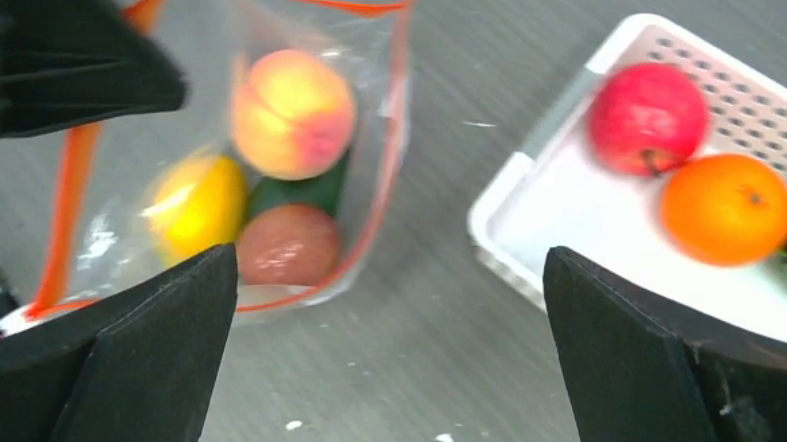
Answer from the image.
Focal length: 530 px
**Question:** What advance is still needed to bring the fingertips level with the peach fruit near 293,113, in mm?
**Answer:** 153 mm

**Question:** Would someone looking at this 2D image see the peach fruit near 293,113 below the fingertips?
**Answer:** no

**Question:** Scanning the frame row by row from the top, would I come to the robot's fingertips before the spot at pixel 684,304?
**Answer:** yes

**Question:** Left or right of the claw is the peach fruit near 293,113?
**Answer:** left

